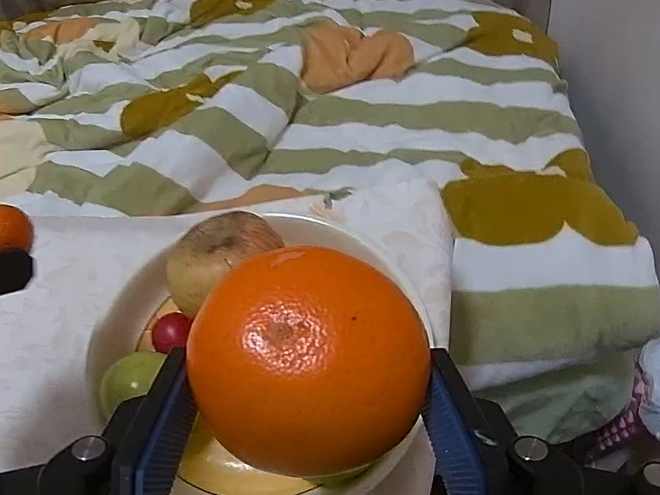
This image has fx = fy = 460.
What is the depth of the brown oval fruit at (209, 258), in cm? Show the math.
True size ≈ 6.7 cm
Edges: (169, 290), (261, 218)
Size in pixels = √((261 − 169)² + (290 − 218)²) = 117 px
Depth = focal length × true size / size in pixels = 460 × 6.7 / 117 = 26.3 cm
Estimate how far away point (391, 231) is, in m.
0.321
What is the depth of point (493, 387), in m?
0.449
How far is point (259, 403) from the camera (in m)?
0.091
